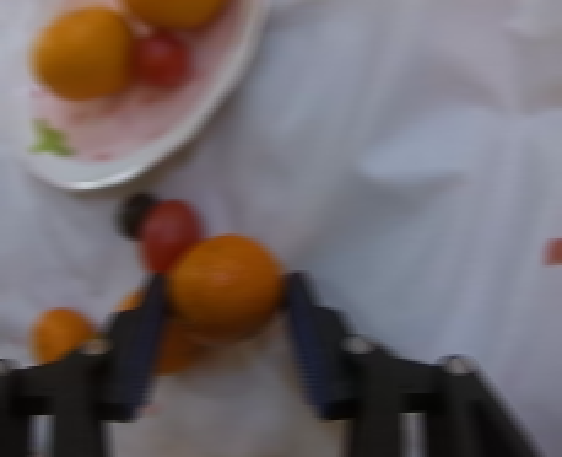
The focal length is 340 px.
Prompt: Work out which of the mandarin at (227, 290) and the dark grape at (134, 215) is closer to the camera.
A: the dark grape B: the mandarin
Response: B

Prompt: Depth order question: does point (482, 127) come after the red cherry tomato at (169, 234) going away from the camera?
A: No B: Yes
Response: A

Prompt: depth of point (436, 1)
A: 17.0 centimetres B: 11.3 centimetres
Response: B

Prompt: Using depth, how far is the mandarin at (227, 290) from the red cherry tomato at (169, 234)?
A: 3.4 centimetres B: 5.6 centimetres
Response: B

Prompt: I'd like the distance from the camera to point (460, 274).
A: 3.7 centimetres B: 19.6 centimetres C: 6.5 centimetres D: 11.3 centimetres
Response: D

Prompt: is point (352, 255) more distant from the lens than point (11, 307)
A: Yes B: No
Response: B

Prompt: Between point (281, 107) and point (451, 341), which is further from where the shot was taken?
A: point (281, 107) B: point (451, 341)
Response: A

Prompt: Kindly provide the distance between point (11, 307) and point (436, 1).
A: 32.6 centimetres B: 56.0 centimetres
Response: A

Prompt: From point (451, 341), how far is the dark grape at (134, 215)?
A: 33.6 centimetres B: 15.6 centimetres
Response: B

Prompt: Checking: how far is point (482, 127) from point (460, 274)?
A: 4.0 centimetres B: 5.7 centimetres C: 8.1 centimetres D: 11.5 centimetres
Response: B

